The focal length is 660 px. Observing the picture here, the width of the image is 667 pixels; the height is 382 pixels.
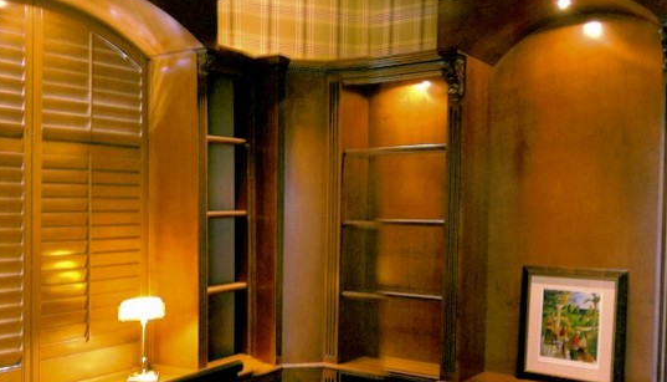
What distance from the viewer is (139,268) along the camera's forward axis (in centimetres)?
367

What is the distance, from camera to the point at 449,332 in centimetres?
368

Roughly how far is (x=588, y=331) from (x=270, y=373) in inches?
70.6

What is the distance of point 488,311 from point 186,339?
176 cm

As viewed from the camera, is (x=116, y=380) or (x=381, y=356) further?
(x=381, y=356)

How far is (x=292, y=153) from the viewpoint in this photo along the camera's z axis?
4.10m

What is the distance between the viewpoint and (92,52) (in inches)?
134

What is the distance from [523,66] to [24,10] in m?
2.66

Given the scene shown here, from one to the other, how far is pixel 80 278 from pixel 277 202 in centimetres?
124

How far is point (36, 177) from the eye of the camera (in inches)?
124

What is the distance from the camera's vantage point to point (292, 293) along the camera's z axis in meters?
4.07

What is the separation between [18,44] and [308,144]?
173 centimetres

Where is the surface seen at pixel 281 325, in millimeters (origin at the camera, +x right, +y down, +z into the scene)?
(-320, 822, 4018)

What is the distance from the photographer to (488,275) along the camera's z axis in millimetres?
3945

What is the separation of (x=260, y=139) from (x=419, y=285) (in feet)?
4.38

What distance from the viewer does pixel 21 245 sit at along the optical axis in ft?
10.1

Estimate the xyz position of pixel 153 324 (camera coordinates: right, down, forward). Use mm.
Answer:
(-1029, 759, 3721)

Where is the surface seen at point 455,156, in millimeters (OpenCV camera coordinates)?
(672, -191, 3711)

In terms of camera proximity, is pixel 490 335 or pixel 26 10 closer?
pixel 26 10

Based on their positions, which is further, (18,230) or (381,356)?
(381,356)

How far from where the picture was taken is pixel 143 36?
361 cm
